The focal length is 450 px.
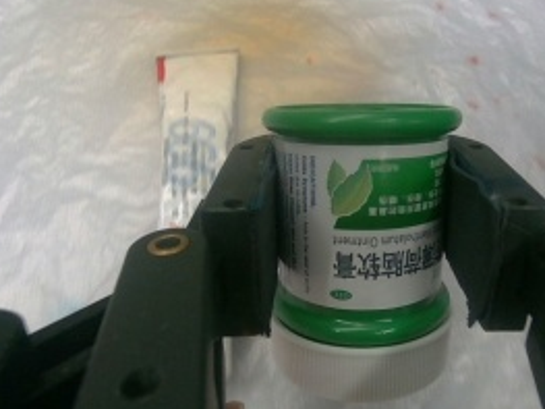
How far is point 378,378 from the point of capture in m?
0.080

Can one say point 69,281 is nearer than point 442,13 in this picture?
Yes

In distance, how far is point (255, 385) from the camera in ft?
0.413

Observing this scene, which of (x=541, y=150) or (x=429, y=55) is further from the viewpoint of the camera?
(x=429, y=55)

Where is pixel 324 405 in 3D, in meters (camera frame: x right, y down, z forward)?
(0.014, 0.055, 0.122)

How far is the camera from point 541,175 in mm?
156

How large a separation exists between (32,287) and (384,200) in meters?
0.117

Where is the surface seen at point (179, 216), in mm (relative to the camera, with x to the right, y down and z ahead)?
(-27, 4, 137)

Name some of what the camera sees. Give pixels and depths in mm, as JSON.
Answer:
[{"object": "green-lidded jar", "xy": [359, 241], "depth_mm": 74}]

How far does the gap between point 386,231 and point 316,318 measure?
2.0cm

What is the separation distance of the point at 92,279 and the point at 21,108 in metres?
0.079

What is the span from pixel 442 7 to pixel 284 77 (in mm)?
91

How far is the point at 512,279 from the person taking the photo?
0.063 m

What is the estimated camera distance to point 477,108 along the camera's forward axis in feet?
0.572

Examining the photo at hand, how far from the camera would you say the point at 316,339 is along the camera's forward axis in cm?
8.0

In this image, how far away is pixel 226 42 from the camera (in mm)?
198

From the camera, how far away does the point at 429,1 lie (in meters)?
0.211

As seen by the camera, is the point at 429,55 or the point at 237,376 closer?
the point at 237,376
